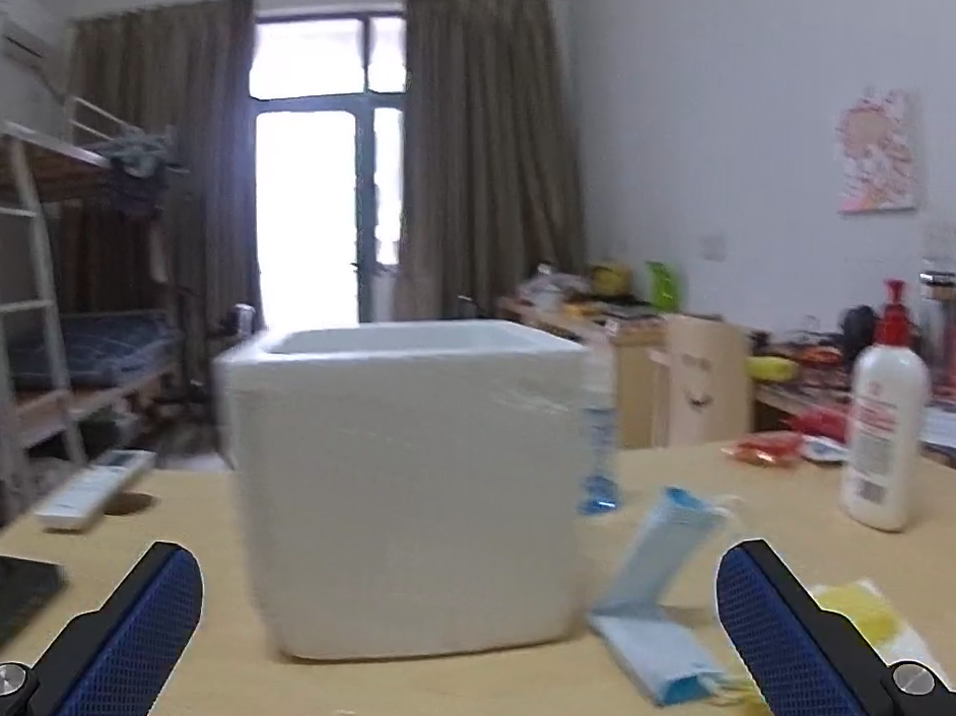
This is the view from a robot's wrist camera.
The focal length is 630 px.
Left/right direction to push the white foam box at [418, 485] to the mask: right.
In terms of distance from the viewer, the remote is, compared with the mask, farther.
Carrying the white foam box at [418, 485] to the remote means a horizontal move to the left in the frame.
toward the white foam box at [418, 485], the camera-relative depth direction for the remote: closer
